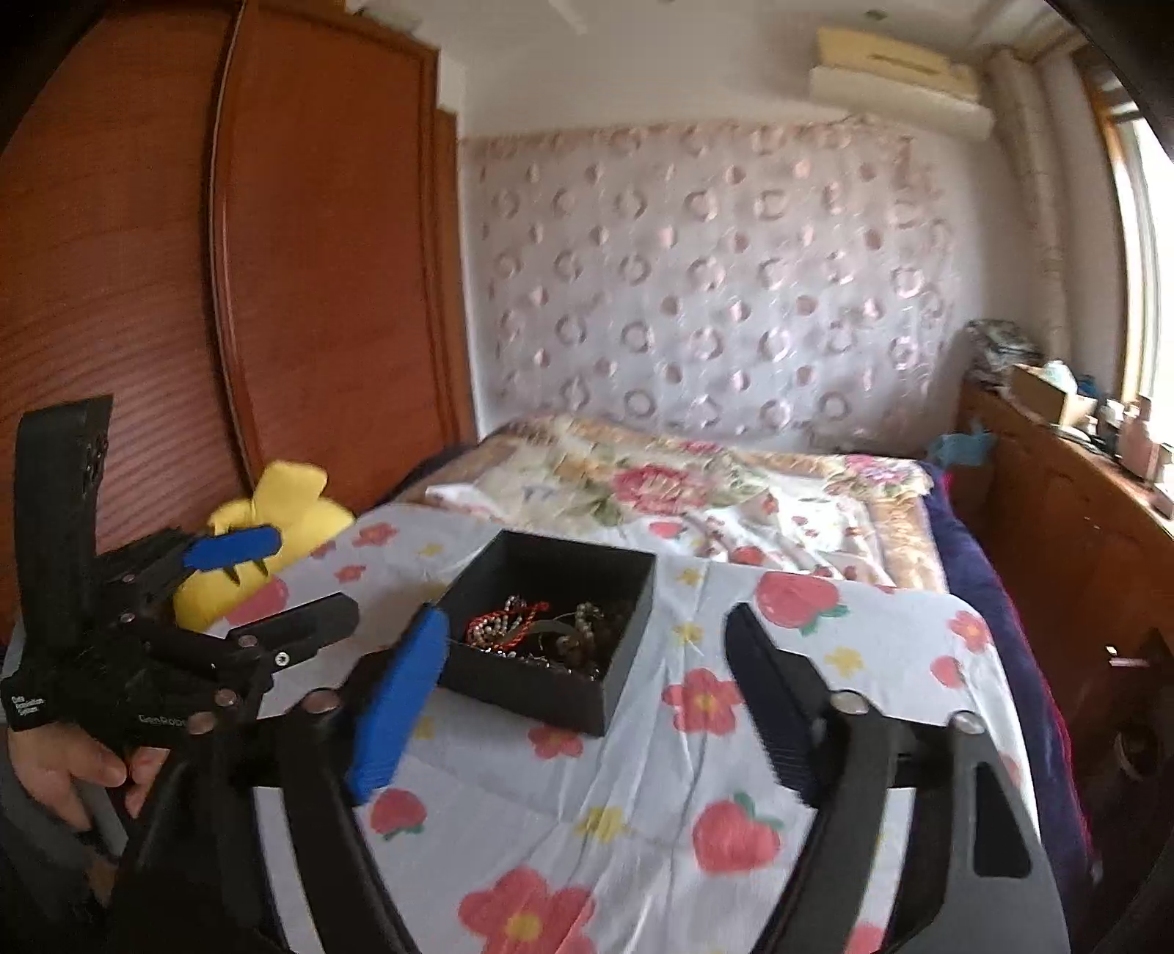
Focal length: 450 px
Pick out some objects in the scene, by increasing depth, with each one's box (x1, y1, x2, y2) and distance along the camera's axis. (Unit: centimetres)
1. beaded bracelet: [466, 597, 550, 650]; 33.1 cm
2. black box: [437, 531, 656, 736]; 34.9 cm
3. wooden cabinet: [211, 0, 459, 510]; 84.7 cm
4. floral blanket: [401, 416, 946, 592]; 94.9 cm
5. patterned curtain: [462, 120, 966, 451]; 169.0 cm

